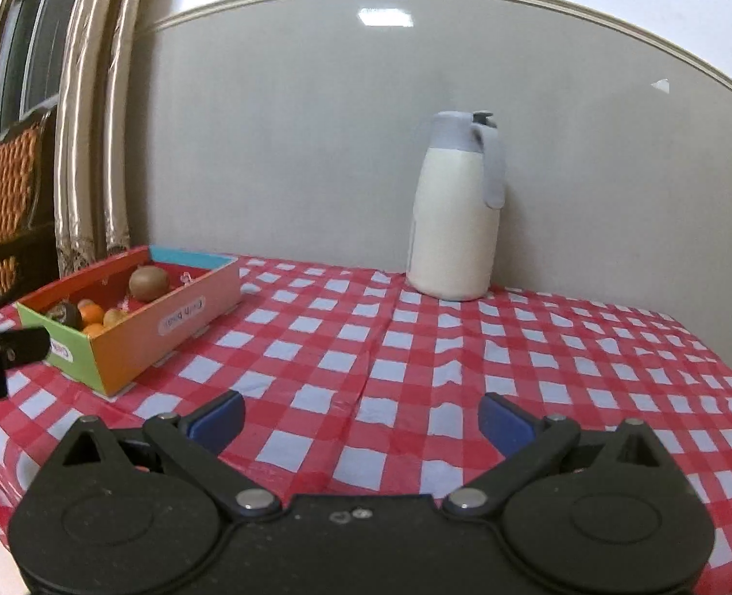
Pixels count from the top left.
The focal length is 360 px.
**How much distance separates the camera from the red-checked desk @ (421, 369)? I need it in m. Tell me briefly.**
0.332 m or so.

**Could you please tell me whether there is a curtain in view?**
Yes, on the left side.

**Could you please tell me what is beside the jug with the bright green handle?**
The jug's handle is actually grey rather than bright green, and nothing stands right beside it on the table.

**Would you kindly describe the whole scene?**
A table covered with a red and white checked cloth stands against a plain grey wall, with a pale jug near the back and a colourful open box of round, fruit-like items on the left. Shiny beige curtains and part of a chair are visible at the left edge. The black gripper with blue pads reaches in from the bottom of the view.

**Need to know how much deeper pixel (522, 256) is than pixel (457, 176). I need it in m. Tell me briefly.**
Pixel (522, 256) sits 0.141 m further back.

